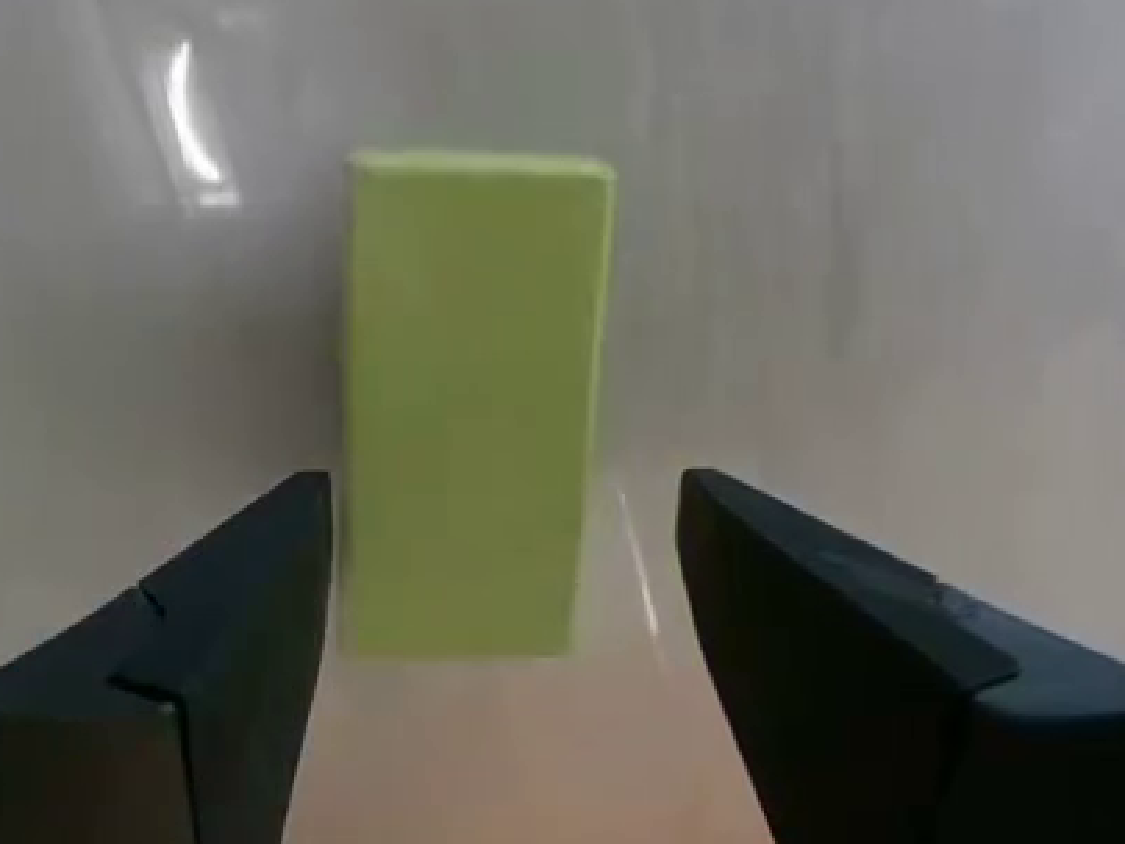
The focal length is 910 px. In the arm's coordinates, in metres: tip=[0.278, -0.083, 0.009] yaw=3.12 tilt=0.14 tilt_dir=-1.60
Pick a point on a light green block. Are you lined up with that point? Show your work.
Light green block: at (476, 395)
Where the gripper would land: (526, 506)
Gap right in the image ≈ -0.006 m
Gap up in the image ≈ 0.015 m
Image right, in the arm's axes = (cos(yaw), sin(yaw)) = (cos(3.12), sin(3.12)) = (-1.000, 0.022)
Image up, in the arm's axes = (-sin(yaw), cos(yaw)) = (-0.022, -1.000)
Move = gap right × image right + gap up × image up = -0.006 × (-1.000, 0.022) + 0.015 × (-0.022, -1.000) = (0.006, -0.015) m
Target = tip + move = (0.278, -0.083) + (0.006, -0.015) = (0.284, -0.098) m
Distance to move = √(0.006² + (-0.015)²) = 0.016 m
Lined up (within 0.02 m)? 0.016 < 0.02, so yes
